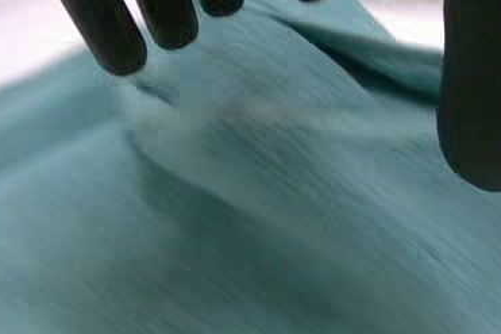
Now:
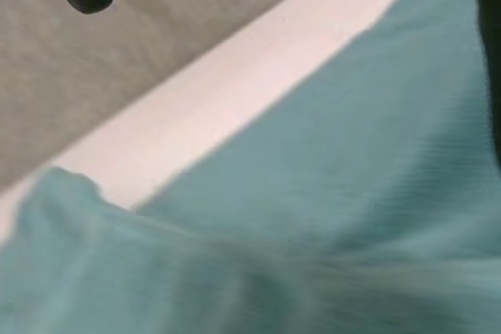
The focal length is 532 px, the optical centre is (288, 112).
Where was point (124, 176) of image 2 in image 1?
out of view
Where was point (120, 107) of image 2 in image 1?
out of view
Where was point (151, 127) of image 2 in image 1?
out of view
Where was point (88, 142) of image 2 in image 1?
out of view
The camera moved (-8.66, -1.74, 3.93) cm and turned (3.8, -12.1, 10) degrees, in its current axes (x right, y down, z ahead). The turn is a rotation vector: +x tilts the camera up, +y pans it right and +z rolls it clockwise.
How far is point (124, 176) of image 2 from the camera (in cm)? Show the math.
In image 1: out of view, so can't triangulate
Estimated depth ≈ 57.6 cm
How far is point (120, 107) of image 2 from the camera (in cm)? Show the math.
In image 1: out of view, so can't triangulate
Estimated depth ≈ 72.0 cm
